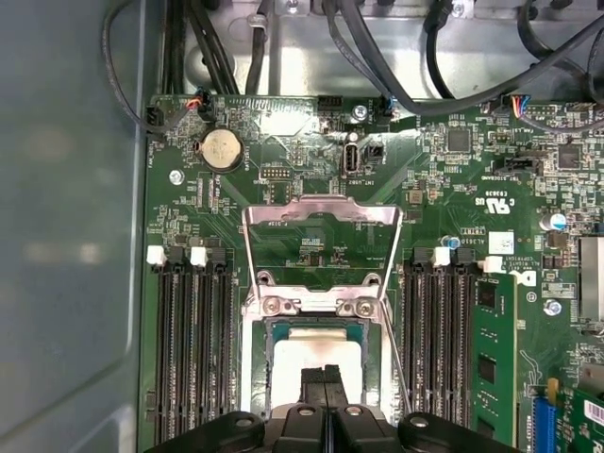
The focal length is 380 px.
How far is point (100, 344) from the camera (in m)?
0.158
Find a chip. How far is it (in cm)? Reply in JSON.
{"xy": [569, 153], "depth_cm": 19.3}
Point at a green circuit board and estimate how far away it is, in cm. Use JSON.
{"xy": [481, 179], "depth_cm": 19.3}
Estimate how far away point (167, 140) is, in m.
0.195
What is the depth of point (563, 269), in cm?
19.2
